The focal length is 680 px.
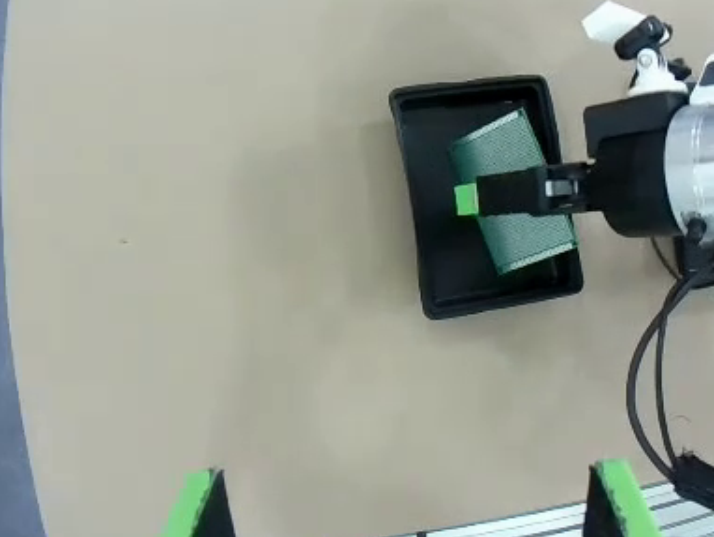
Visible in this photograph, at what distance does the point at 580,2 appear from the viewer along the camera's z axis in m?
0.579

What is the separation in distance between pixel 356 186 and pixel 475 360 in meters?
0.178

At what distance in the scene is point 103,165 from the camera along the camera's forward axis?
0.542 m

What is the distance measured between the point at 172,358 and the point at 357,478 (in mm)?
185

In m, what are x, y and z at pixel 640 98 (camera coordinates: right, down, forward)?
(0.170, -0.104, 0.374)

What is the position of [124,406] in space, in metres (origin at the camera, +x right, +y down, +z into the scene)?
(-0.198, 0.116, 0.539)

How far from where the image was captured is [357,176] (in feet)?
1.833

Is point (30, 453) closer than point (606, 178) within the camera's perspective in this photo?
No

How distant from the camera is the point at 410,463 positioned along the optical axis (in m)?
0.556

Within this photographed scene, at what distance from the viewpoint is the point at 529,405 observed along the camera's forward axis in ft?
1.856

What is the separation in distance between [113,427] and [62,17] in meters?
0.363

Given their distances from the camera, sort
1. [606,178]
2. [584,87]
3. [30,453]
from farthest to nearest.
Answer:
[584,87], [30,453], [606,178]

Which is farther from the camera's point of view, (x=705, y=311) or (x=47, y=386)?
(x=705, y=311)

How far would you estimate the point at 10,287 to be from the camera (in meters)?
0.533

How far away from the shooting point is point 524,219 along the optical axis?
1.666 feet

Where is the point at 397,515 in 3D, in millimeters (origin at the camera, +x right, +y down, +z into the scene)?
(33, 213, 555)

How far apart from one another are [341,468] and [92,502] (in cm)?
22.2

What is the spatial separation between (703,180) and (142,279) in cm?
42.7

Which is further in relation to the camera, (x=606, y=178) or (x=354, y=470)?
(x=354, y=470)

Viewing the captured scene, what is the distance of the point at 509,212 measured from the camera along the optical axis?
42.7 centimetres

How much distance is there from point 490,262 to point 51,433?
0.408 meters

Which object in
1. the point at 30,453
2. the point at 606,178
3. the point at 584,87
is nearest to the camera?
the point at 606,178

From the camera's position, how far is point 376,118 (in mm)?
561
